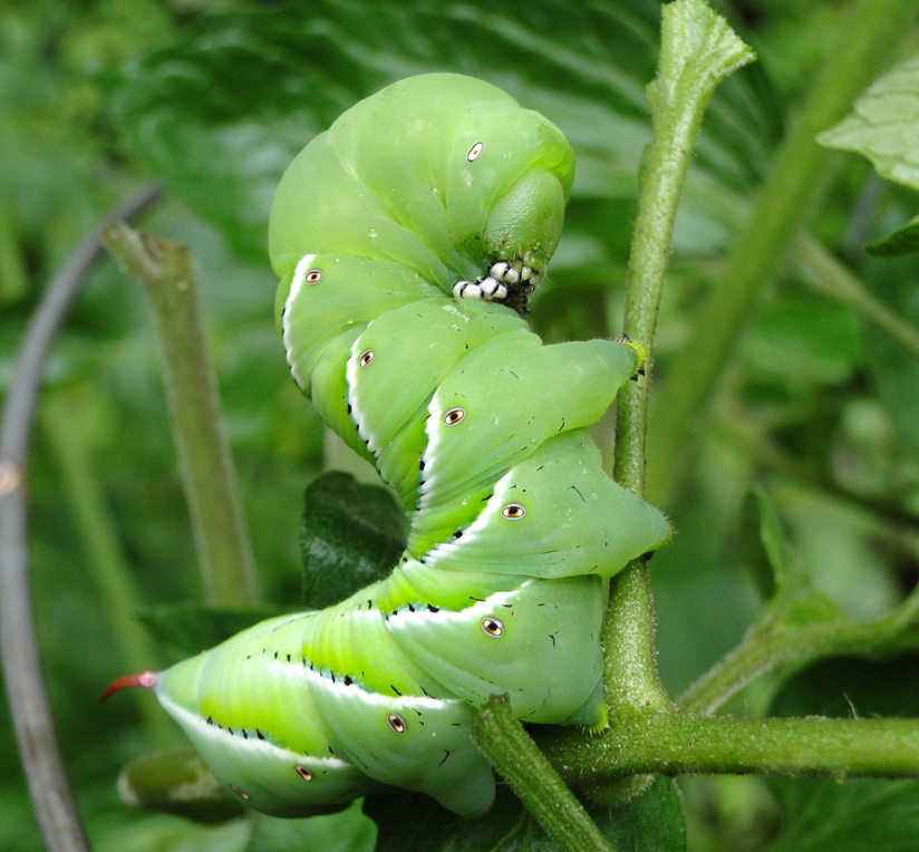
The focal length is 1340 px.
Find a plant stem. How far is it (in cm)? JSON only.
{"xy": [193, 413], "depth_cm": 12.6}
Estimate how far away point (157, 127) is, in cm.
16.2
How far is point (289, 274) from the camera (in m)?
0.12
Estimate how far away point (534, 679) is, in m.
0.10
